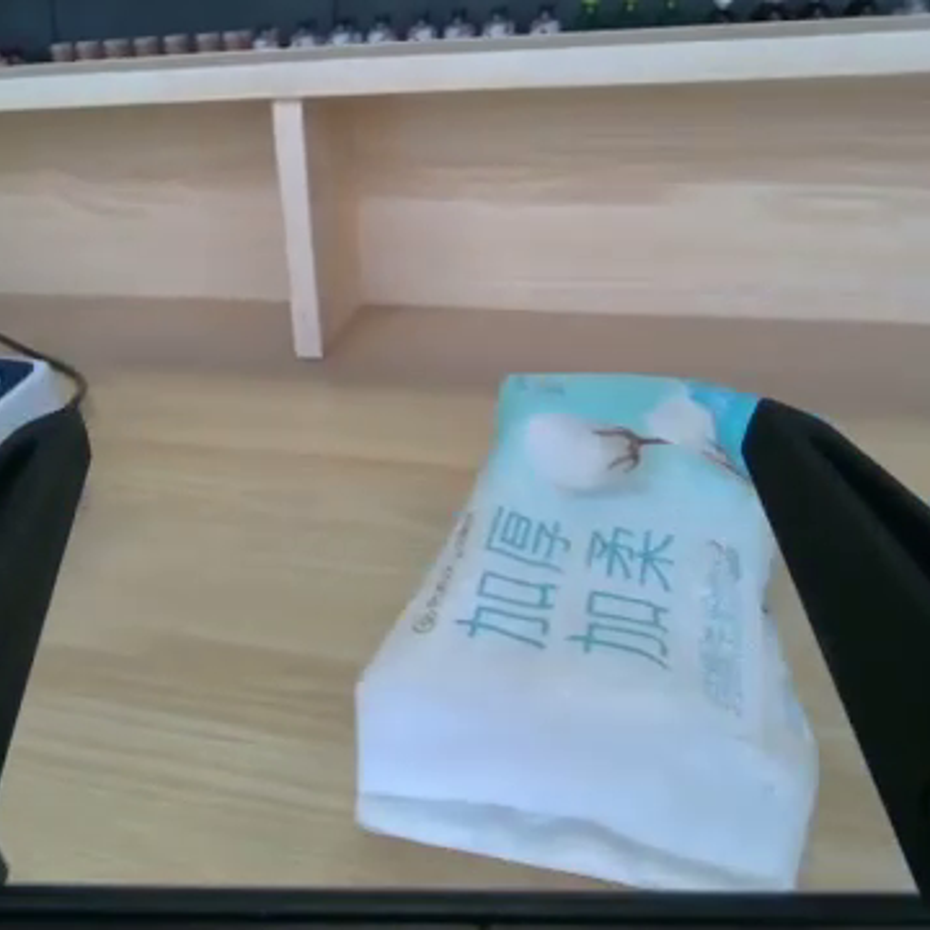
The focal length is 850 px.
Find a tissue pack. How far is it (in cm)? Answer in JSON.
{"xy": [585, 734], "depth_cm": 19.5}
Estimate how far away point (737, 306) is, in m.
0.520
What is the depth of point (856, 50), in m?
0.375
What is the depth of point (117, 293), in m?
0.657
